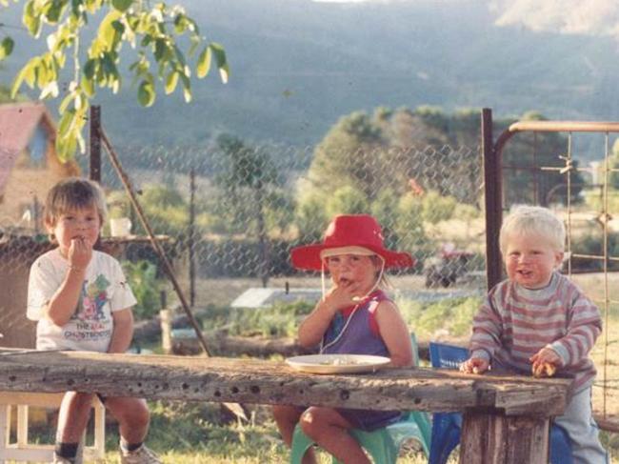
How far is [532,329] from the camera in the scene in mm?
4156

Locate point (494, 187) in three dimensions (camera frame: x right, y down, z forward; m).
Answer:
(0.84, -0.20, 6.18)

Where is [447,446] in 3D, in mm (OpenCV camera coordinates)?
(458, 713, 4512)

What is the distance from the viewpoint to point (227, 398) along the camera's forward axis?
374 centimetres

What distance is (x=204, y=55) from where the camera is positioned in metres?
4.96

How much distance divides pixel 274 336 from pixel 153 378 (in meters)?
5.65

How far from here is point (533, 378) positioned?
3.71 metres

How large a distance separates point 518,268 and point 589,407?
1.62 feet

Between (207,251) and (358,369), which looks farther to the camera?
(207,251)

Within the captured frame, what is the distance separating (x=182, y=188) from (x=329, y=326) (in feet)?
45.8

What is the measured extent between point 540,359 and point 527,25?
171ft

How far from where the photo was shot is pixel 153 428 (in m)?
7.12

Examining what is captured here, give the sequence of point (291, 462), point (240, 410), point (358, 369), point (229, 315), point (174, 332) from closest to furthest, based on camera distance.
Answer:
point (358, 369) → point (291, 462) → point (240, 410) → point (174, 332) → point (229, 315)

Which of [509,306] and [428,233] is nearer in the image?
[509,306]

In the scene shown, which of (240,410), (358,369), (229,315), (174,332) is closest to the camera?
(358,369)

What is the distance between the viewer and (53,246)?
7.15m

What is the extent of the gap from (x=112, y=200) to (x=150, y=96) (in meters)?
6.88

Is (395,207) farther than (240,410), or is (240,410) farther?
(395,207)

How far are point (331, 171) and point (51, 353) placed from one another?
12429 mm

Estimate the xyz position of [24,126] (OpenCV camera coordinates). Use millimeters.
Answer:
(-2569, -952, 12211)

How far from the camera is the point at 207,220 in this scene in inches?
658

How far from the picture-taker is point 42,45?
4050 cm

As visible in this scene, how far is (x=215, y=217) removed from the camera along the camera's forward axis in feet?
54.6
